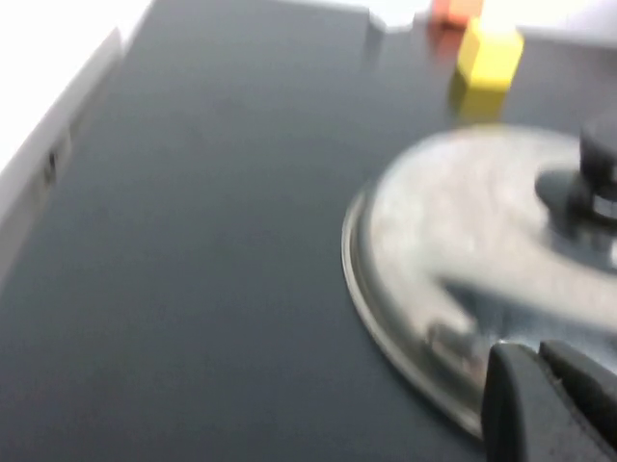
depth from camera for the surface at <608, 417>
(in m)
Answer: 0.09 m.
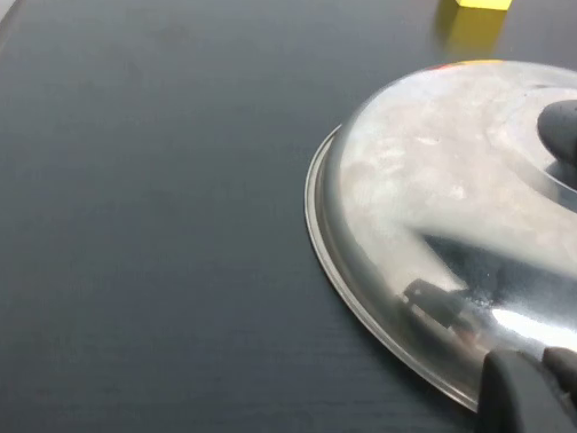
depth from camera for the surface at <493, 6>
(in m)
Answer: 0.50 m.
